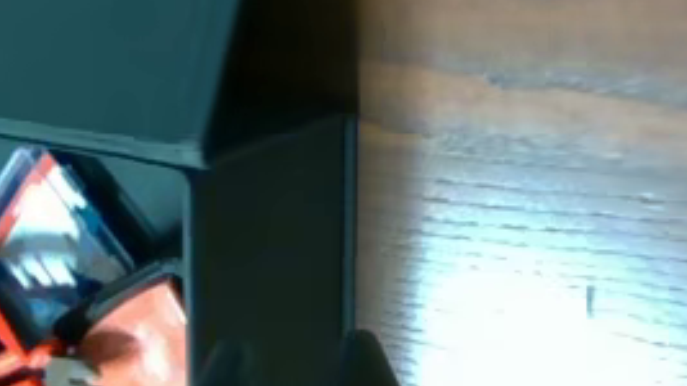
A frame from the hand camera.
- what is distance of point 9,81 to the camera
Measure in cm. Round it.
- 21 cm
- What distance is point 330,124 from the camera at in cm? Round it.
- 25 cm
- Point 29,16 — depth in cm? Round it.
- 22 cm
